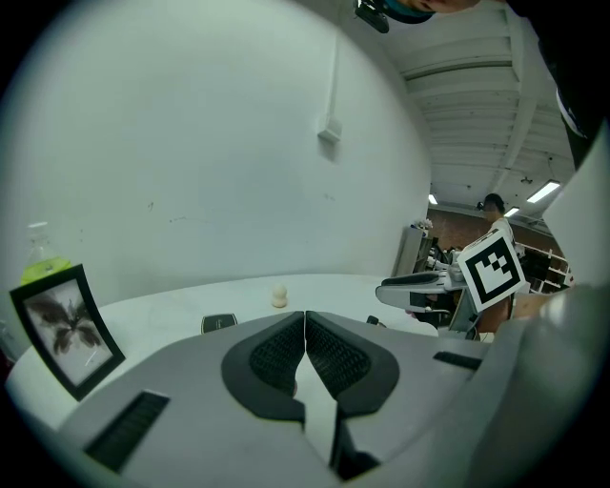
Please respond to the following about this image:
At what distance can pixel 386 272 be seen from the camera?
1.10 meters

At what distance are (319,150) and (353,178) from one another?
228 mm

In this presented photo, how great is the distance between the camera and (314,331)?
0.09 metres

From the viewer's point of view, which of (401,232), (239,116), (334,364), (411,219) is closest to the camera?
(334,364)

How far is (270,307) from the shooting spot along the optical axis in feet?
1.11

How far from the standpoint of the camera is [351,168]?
61.8cm

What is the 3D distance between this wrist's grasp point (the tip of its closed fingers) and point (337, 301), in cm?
33.8

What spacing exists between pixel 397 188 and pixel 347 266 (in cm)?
74.0

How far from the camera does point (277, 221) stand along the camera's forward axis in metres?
0.48

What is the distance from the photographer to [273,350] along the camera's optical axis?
0.231 ft

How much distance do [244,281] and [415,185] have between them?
1.65 metres

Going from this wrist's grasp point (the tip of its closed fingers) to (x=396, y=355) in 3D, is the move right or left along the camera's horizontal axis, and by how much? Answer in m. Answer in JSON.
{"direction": "right", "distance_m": 0.034}

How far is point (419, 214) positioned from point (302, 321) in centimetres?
192.8

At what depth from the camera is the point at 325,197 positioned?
0.57 meters

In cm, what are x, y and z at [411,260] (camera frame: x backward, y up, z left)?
(-111.4, -16.2, -95.9)

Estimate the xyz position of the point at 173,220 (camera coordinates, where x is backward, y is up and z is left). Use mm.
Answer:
(-306, 59, 350)

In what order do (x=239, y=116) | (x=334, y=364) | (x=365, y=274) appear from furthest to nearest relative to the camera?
(x=365, y=274), (x=239, y=116), (x=334, y=364)

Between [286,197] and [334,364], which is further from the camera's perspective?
[286,197]

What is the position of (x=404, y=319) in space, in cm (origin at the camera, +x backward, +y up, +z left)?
(-33.9, -22.5, -29.1)

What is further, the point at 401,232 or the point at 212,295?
the point at 401,232

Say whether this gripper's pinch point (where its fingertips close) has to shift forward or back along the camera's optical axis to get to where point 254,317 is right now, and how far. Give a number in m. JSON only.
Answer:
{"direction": "forward", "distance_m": 0.182}

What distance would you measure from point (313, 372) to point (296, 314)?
18.5 cm

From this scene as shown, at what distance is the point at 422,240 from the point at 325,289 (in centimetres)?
119.7

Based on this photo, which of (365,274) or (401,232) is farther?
(401,232)

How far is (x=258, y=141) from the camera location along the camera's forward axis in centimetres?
37.9

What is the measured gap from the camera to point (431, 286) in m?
0.14

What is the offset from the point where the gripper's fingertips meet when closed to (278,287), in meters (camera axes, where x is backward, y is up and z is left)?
(-0.236, -0.058, 0.072)
